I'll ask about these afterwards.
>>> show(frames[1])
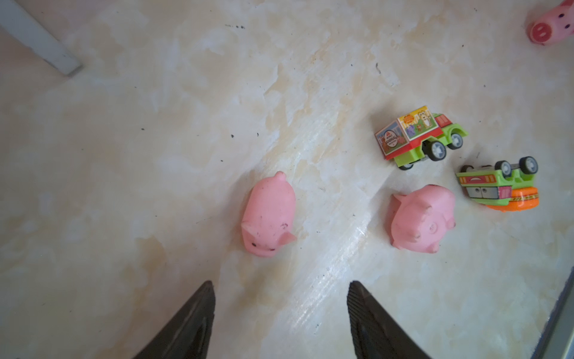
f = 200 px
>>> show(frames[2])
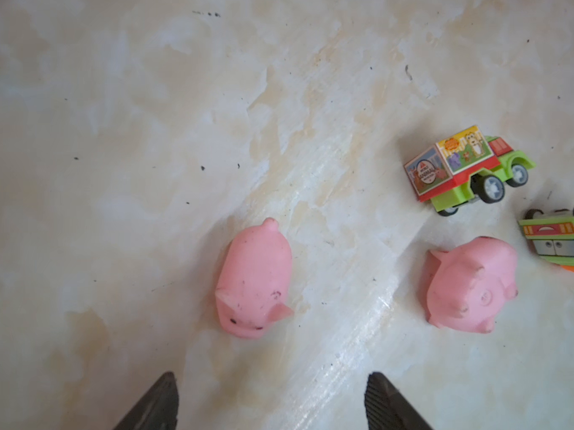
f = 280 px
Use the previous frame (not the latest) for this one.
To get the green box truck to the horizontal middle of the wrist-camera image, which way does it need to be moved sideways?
left
